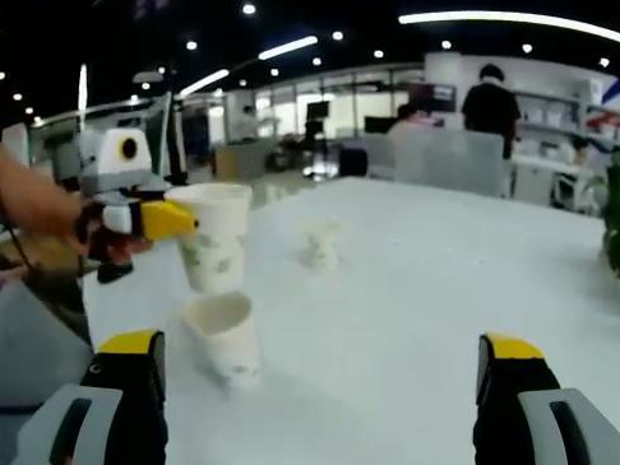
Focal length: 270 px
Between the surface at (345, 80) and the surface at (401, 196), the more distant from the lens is the surface at (345, 80).
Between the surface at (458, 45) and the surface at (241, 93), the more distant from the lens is the surface at (241, 93).
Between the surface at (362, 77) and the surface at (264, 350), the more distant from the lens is the surface at (362, 77).
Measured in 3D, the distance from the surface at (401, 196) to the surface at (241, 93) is 17.9 ft.
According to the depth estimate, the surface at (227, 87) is 17.7 ft from the camera.
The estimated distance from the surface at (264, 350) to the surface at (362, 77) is 18.8 ft.
